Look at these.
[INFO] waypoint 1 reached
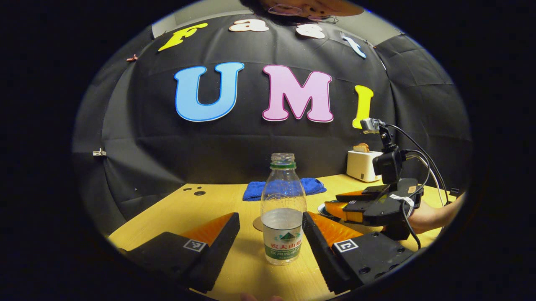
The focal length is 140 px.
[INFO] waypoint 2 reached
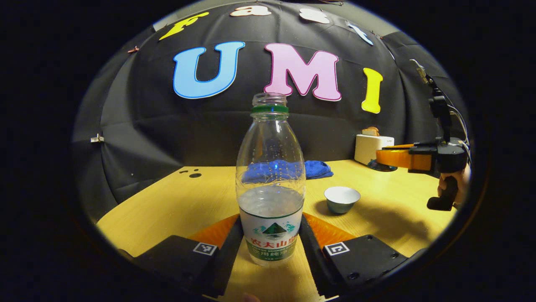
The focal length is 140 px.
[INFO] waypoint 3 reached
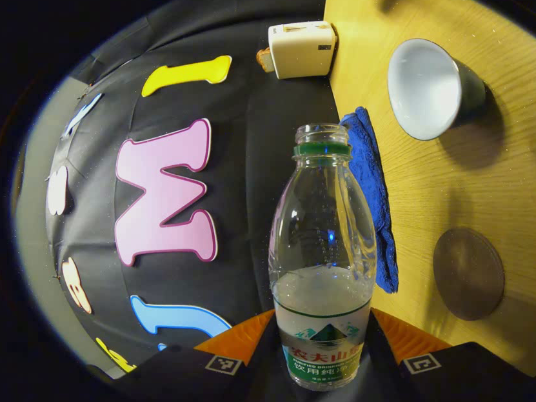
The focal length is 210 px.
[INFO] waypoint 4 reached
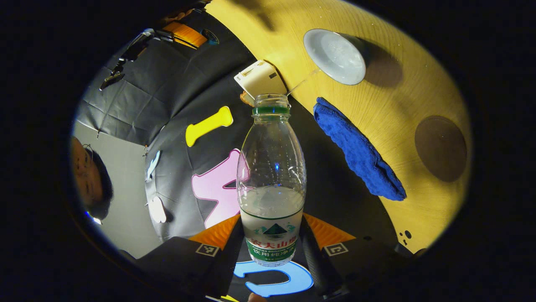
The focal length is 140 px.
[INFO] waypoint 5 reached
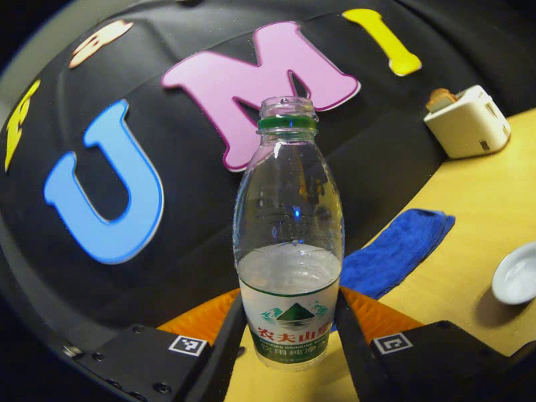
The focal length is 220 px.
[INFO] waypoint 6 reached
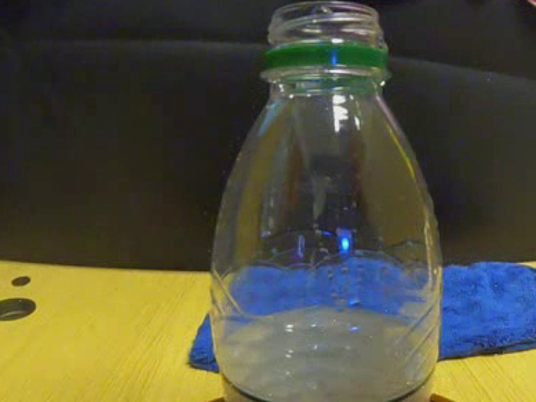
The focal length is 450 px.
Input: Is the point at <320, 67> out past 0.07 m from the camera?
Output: yep
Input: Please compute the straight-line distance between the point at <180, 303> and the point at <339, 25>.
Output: 0.374 m
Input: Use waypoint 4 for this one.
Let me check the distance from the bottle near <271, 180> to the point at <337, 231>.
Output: 0.081 m
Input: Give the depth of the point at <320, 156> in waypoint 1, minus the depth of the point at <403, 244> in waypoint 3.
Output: 0.433 m
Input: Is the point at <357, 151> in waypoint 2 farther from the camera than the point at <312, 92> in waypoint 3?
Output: yep
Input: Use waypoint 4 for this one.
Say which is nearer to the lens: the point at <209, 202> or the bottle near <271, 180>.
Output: the bottle near <271, 180>
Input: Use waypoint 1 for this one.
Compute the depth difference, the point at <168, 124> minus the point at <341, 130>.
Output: -0.141 m
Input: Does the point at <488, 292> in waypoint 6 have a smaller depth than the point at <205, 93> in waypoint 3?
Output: yep
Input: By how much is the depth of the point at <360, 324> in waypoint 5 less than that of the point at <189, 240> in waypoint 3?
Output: 0.315 m
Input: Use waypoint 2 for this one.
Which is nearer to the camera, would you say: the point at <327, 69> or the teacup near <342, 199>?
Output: the teacup near <342, 199>
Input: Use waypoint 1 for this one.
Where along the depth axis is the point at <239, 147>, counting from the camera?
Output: 0.563 m
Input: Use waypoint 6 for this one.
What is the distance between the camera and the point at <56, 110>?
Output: 0.377 m
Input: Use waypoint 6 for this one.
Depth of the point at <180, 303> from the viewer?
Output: 0.415 m
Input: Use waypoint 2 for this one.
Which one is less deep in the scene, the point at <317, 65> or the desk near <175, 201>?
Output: the desk near <175, 201>
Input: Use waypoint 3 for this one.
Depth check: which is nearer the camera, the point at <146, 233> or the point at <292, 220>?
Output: the point at <292, 220>
